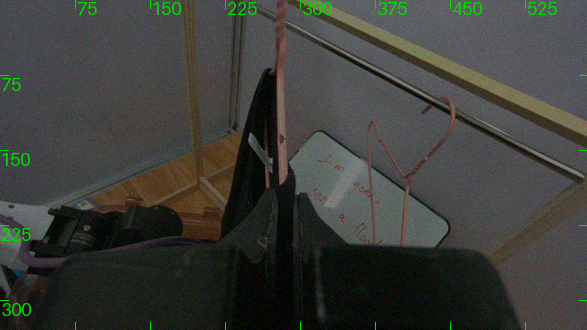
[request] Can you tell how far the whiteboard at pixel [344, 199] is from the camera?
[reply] 29.6 inches
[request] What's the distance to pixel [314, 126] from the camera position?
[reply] 34.0 inches
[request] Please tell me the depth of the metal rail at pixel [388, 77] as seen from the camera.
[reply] 12.6 inches
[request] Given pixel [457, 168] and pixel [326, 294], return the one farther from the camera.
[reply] pixel [457, 168]
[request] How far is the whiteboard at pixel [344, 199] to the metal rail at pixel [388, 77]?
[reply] 18.5 inches
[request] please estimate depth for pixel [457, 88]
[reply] 22.1 inches
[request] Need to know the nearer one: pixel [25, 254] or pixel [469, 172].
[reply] pixel [25, 254]
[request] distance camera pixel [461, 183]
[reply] 24.6 inches
